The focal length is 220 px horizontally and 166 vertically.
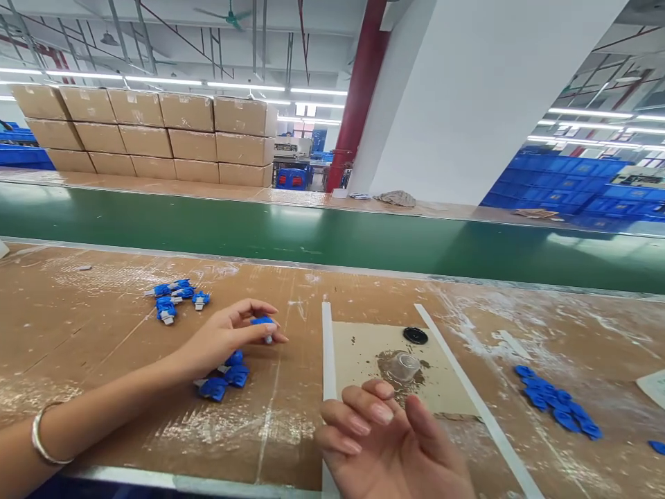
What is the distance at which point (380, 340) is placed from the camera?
1.158ft

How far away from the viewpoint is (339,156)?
1.876 m

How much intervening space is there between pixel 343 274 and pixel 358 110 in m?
1.878

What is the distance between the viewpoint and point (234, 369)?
0.803 ft

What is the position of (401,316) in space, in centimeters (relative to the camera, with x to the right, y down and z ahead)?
(11.9, 15.8, 41.9)

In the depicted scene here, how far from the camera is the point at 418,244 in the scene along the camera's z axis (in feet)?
5.400

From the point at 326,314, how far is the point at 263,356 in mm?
138

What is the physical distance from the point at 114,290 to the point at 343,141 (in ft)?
6.422

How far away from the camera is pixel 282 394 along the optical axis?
24.9 cm

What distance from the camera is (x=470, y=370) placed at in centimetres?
34.3

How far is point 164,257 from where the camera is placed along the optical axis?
0.455m

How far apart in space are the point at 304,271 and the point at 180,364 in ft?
1.112

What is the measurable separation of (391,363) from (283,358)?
0.147m

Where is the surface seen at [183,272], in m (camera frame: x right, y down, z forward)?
(-0.314, 0.064, 0.417)

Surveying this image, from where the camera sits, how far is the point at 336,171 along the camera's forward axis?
6.437 ft

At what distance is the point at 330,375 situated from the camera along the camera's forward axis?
0.927ft

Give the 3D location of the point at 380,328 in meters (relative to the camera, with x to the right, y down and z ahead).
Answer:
(0.074, 0.169, 0.374)
